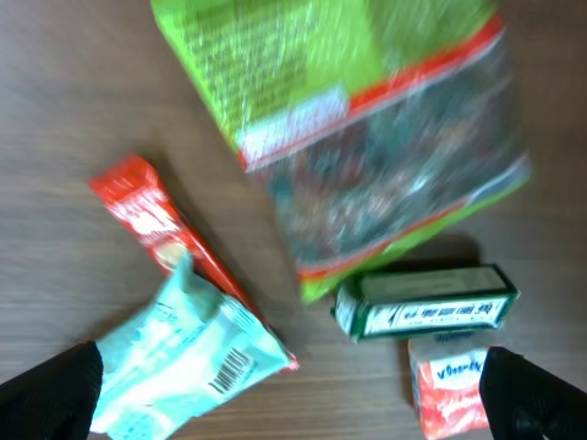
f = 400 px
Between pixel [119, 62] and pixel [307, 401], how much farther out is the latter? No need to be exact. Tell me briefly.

10 centimeters, approximately.

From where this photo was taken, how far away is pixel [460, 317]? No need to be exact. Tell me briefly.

Estimated at 22 centimeters.

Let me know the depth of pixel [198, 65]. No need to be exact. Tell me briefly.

About 15 centimeters from the camera.

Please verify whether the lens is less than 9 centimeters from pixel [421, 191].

No

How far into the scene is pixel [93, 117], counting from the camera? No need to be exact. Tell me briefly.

Around 18 centimeters.

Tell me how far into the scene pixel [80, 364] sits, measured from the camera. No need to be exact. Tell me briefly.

Pixel [80, 364] sits about 9 centimeters away.

